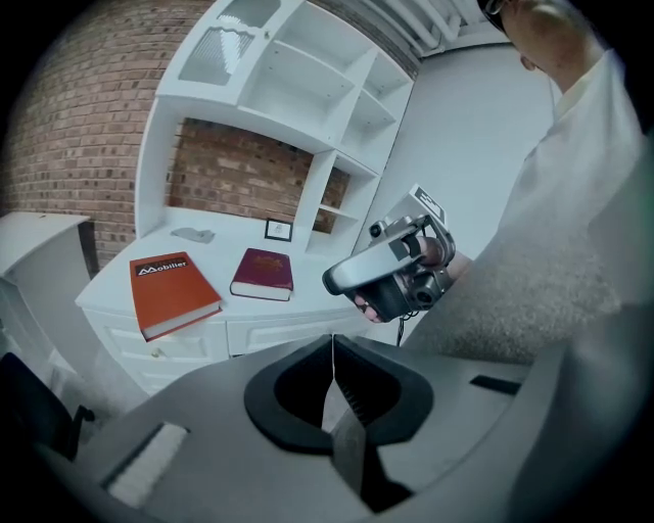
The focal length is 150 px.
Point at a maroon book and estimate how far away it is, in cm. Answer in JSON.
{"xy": [262, 277], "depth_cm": 39.8}
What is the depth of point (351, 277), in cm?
12.3
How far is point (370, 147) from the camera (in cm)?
76.6
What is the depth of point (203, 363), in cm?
31.6
